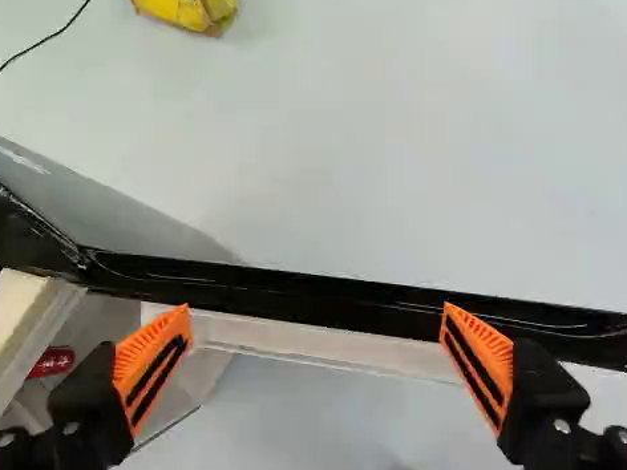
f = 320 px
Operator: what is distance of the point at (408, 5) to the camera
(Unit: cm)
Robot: 124.9 cm
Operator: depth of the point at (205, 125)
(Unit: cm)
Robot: 124.9 cm
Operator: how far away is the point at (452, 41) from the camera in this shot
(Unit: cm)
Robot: 119.0 cm
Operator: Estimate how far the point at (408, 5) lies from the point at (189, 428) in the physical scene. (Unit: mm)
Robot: 1719 mm
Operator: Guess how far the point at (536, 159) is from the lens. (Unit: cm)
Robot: 105.4 cm
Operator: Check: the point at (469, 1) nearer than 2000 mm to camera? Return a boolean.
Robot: true
